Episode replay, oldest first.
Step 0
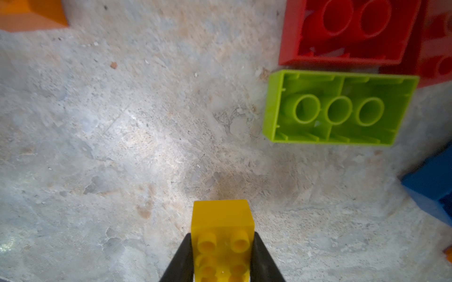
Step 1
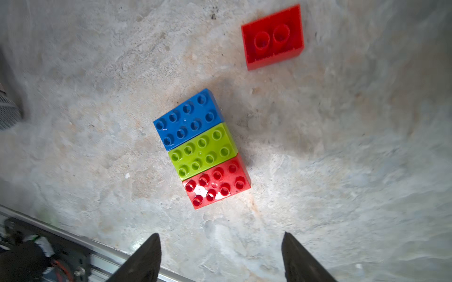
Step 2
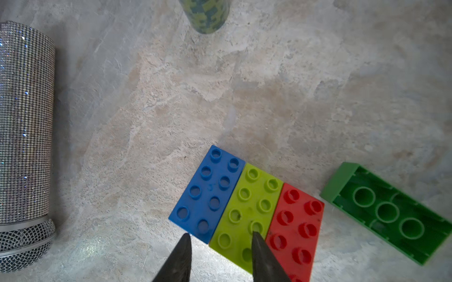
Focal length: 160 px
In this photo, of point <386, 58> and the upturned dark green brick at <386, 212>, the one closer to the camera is the upturned dark green brick at <386, 212>.
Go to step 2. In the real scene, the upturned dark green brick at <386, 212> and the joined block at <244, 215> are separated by 9.1 cm, point to point.
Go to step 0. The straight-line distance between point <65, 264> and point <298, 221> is 20.2 cm.
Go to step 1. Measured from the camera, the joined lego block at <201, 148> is 15.5 cm away.
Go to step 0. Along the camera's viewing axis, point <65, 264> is 13.7 cm out.
